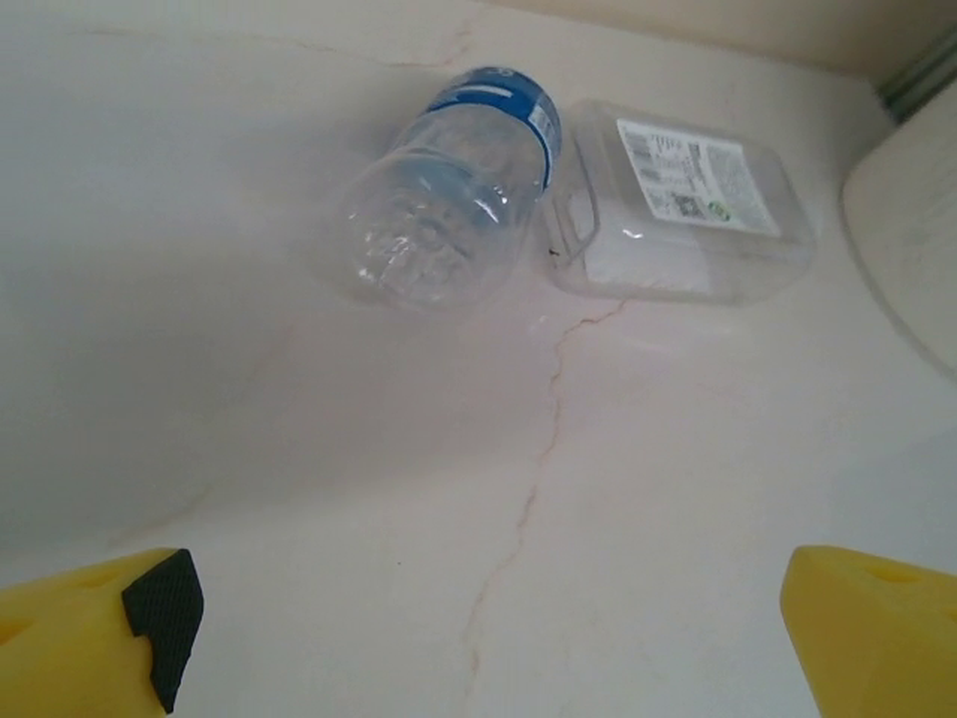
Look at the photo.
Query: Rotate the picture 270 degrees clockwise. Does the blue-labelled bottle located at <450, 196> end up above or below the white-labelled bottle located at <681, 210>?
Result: below
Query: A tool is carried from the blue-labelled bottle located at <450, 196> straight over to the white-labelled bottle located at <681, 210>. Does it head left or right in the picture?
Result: right
